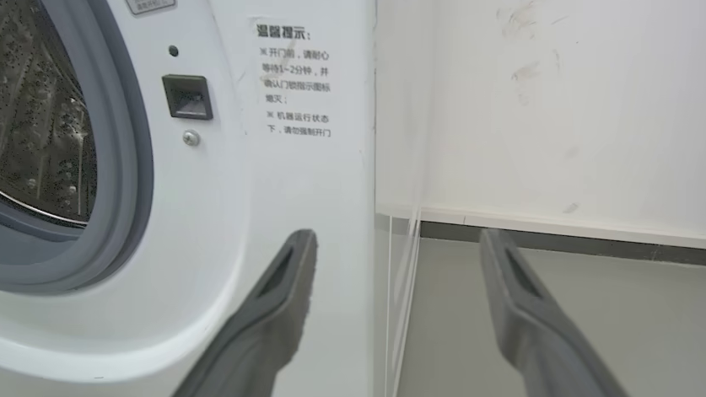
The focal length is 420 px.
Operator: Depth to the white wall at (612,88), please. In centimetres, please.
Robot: About 68.8 centimetres
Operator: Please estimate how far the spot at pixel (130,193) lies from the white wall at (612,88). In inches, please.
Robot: About 29.4 inches
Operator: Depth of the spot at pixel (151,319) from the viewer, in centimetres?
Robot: About 33.1 centimetres
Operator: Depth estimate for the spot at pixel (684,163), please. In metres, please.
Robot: About 0.709 metres
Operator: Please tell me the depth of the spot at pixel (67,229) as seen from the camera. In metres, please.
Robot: About 0.411 metres
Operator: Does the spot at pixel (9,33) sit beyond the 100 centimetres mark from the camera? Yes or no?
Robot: No
